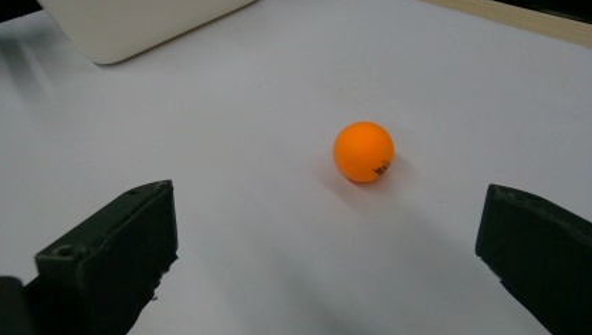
(1) How much distance separates the camera from pixel (257, 128)?
A: 26.0cm B: 42.2cm
Solution: A
(2) What distance separates pixel (234, 291) from the camera?
A: 38.5cm B: 17.7cm C: 8.2cm D: 3.8cm
Solution: B
(3) Camera-to-orange ball at pixel (364, 152) range?
A: 3.3cm B: 10.7cm C: 19.5cm D: 5.9cm
Solution: C
(4) Compute the norm of the vector from pixel (313, 200) to the orange ball at pixel (364, 152).
A: 8.9cm B: 16.5cm C: 4.8cm
Solution: C
(5) Report the depth value at pixel (313, 200).
A: 21.1cm B: 39.4cm
Solution: A
(6) Pixel (375, 273) — depth?
A: 8.6cm B: 17.7cm
Solution: B
